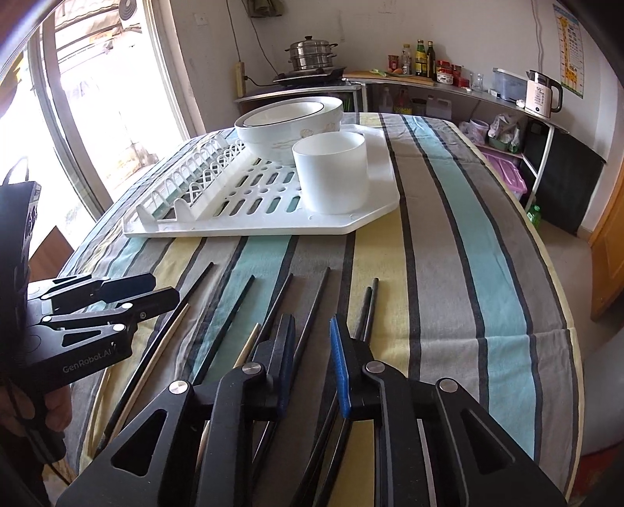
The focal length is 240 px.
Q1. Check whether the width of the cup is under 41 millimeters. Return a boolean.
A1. False

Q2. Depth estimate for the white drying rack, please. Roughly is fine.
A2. 299 millimeters.

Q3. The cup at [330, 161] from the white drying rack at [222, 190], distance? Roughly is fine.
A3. 180 millimeters.

